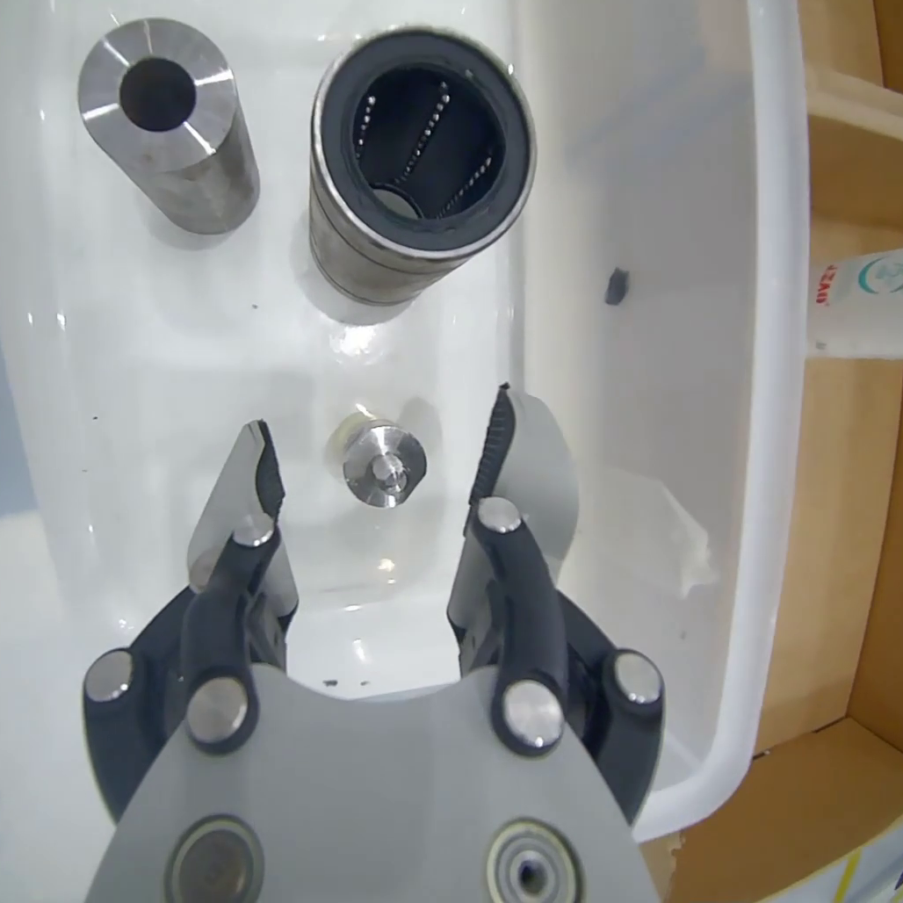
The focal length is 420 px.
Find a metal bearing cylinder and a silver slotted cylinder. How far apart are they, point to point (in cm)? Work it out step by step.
Metal bearing cylinder: pixel (422, 128), depth ≈ 10.5 cm
Silver slotted cylinder: pixel (156, 90), depth ≈ 10.1 cm
Difference across the image ≈ 6.7 cm
Depth difference = 10.5 − 10.1 = 0.4 cm
Total distance = √(difference across the image² + depth difference²) = √(6.7² + 0.4²) = 6.7 cm
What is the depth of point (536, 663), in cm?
6.3
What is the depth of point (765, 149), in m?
0.076
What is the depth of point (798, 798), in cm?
20.4
